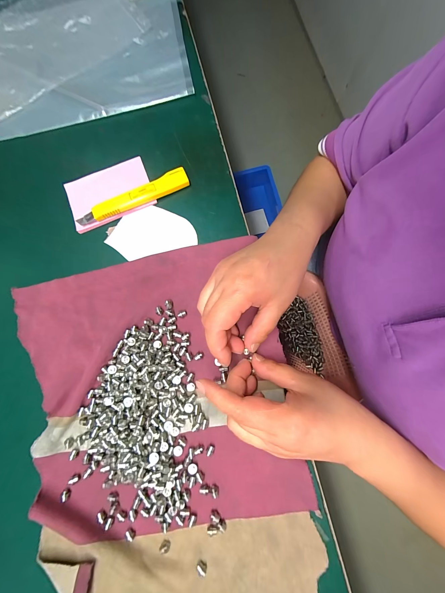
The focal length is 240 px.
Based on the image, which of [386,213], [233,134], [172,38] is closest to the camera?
[386,213]

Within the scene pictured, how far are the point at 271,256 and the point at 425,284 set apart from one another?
12.1cm

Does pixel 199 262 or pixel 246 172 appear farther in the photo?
pixel 246 172

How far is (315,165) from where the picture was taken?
30.7 centimetres

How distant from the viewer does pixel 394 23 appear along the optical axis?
988 mm

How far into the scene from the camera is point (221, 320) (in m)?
0.20

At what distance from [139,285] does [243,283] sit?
125mm

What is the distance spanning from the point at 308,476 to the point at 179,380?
0.15 meters

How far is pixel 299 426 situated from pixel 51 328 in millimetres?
259

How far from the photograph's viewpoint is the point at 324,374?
42.5cm

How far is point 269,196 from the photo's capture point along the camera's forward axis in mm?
1059

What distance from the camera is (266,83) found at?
126.3cm

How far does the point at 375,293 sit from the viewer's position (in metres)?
0.22

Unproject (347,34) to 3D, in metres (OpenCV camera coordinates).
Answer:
(0.514, -1.075, 1.001)

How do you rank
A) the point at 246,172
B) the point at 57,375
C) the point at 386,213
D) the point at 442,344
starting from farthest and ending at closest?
1. the point at 246,172
2. the point at 57,375
3. the point at 386,213
4. the point at 442,344

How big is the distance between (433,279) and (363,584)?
1.40 meters

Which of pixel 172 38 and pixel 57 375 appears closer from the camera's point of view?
pixel 57 375

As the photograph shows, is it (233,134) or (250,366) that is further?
(233,134)

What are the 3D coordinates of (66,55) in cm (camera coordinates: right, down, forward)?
(-20.0, -30.9, 31.3)

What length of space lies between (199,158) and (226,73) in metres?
1.27

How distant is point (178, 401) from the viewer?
9.32 inches

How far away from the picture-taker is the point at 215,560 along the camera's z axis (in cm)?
21.7

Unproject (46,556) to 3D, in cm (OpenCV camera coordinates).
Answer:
(-15.7, 23.2, 21.7)
